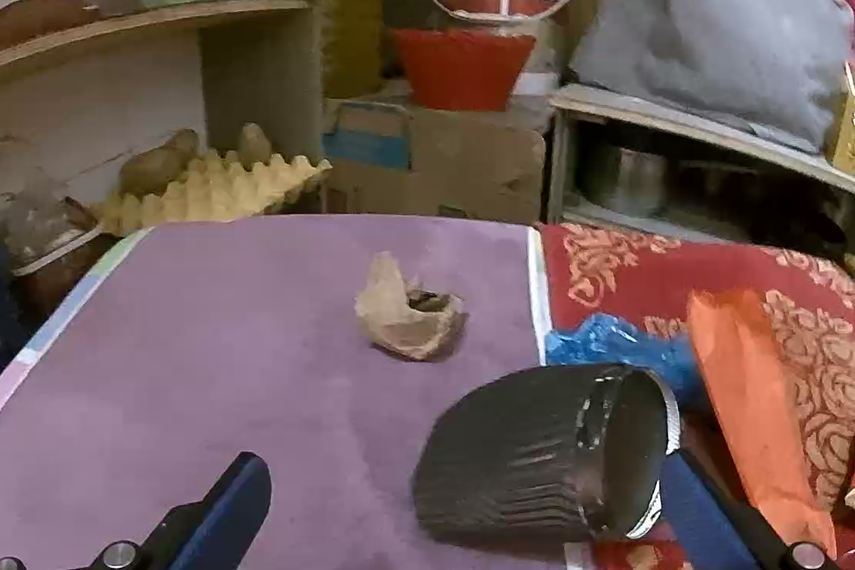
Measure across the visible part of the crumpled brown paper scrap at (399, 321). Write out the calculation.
True size ≈ 3.8 cm
Edges: (381, 348), (421, 290)
Apparent size = sqrt((421 - 381)^2 + (348 - 290)^2) = 70 px
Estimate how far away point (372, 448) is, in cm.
20.6
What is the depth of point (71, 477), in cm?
16.7
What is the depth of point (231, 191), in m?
0.594
